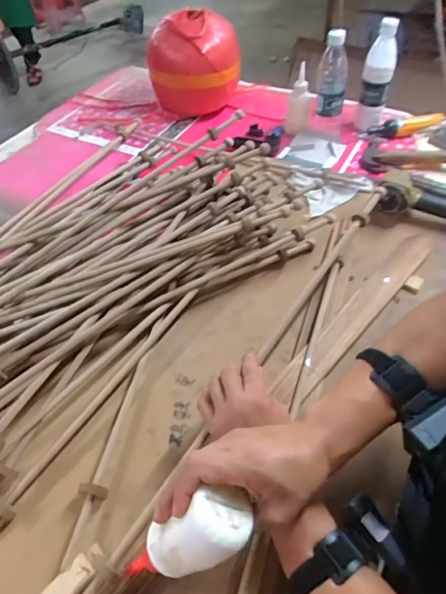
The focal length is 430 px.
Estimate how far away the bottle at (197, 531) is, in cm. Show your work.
Edge pixels: (127, 576), (243, 489)
Actual size ≈ 12.3 cm
Apparent size = √((243 − 127)² + (576 − 489)²) = 145 px
Depth = focal length × actual size / apparent size = 430 × 12.3 / 145 = 36.5 cm
